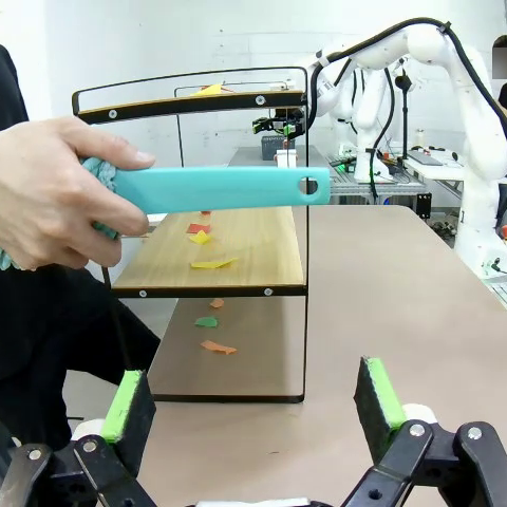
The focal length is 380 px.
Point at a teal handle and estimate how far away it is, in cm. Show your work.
Location: (158, 189)
Endpoints: (221, 167), (222, 208)
Apparent size = √((222 - 221)² + (208 - 167)²) = 41 px
Real size ≈ 2.7 cm
Depth = focal length × real size / apparent size = 380 × 2.7 / 41 = 25.0 cm
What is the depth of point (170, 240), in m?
0.490
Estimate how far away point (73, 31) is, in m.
2.003
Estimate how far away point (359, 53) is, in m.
0.929
